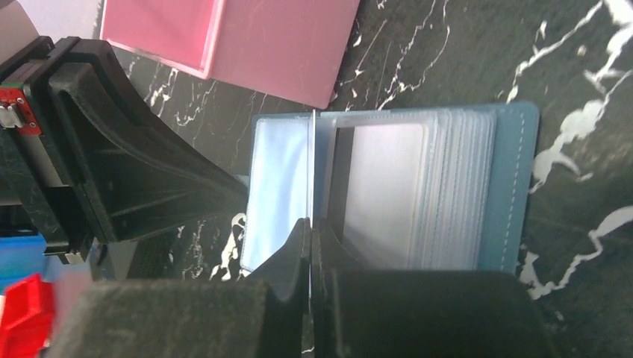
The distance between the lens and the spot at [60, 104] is 13.1 centimeters.
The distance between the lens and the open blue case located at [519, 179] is 11.2 centimeters.
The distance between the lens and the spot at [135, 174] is 17.5 centimeters.
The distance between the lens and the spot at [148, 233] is 19.2 centimeters.
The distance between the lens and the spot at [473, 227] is 11.7 centimeters.
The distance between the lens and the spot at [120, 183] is 17.5 centimeters.
